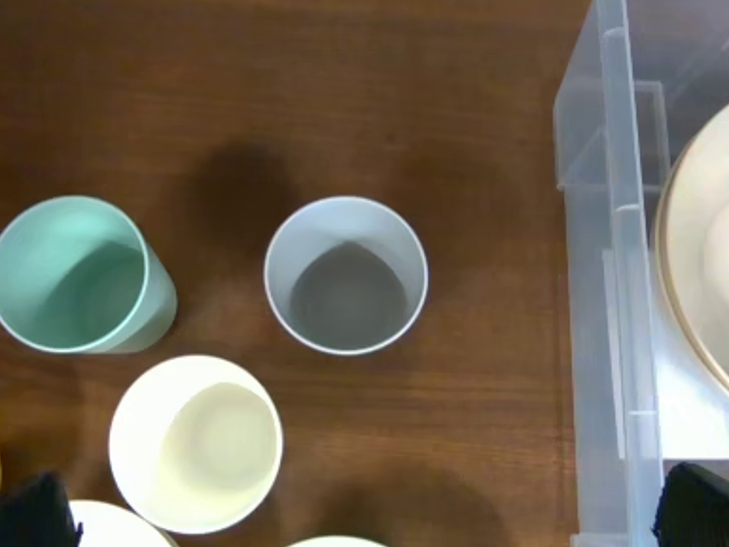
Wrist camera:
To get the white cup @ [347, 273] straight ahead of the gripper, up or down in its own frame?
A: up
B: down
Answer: B
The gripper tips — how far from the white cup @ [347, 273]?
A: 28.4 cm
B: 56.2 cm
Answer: A
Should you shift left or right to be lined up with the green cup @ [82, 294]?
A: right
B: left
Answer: B
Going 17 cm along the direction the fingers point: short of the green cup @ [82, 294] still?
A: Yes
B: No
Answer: A
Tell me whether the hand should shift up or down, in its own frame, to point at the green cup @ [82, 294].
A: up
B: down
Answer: B
